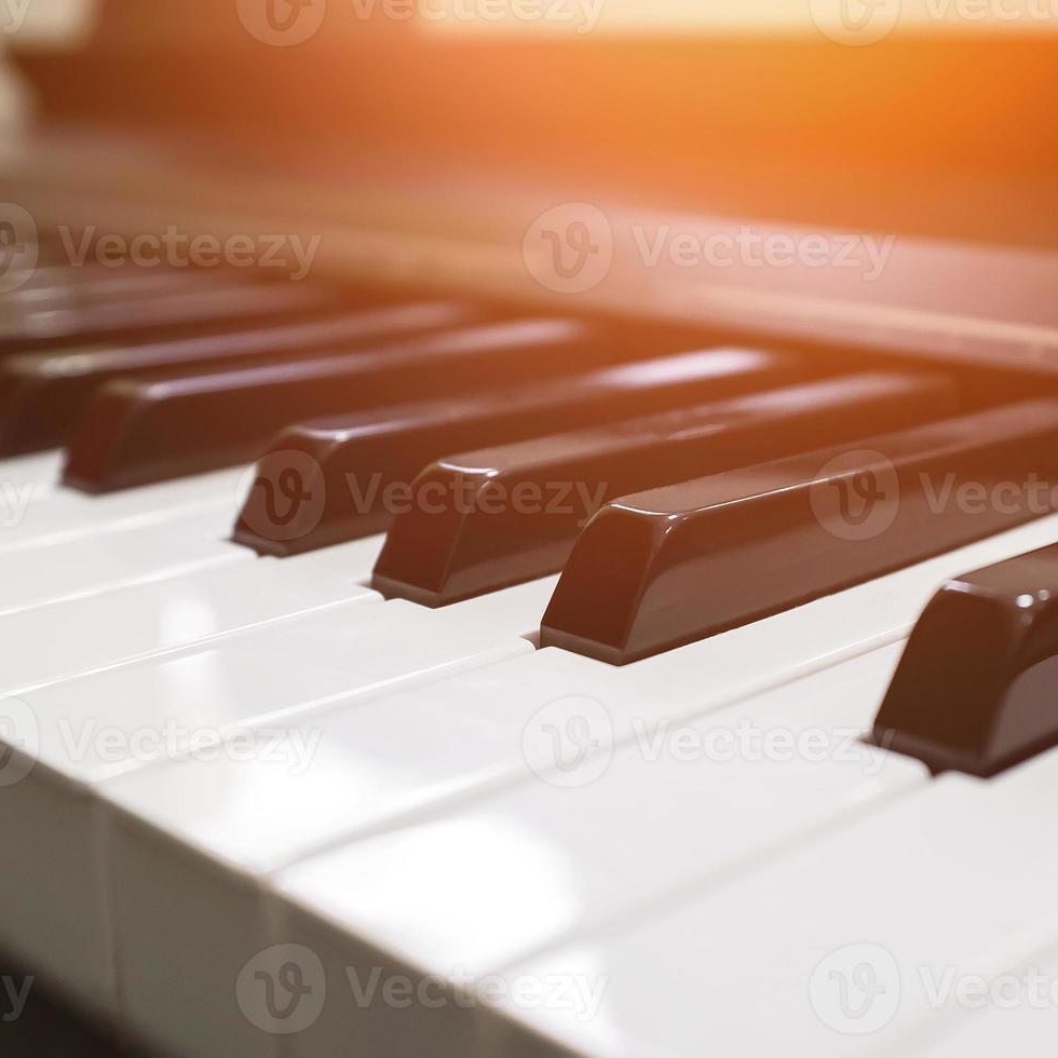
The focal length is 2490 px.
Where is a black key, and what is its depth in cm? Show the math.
Position in the image: (469, 421)
Edges: (244, 506), (791, 358)
Apparent span = √((791 − 244)² + (506 − 358)²) = 567 px
Real span ≈ 7.2 cm
Distance from the camera = focal length × real span ÷ apparent span = 2490 × 7.2 ÷ 567 = 31.6 cm
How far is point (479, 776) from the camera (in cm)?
23.4
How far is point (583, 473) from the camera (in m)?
0.294
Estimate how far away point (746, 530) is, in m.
0.270
